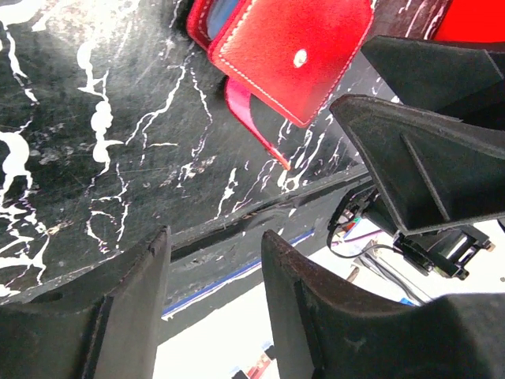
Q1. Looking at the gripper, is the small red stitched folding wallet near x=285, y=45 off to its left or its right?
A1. Right.

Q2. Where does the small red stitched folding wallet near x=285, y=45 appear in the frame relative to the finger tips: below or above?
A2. In the frame, the small red stitched folding wallet near x=285, y=45 is above the finger tips.

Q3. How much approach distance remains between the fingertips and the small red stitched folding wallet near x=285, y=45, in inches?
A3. I'd say 2.4 in.

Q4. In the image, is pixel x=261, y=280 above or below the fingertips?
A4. In the image, pixel x=261, y=280 is below the fingertips.

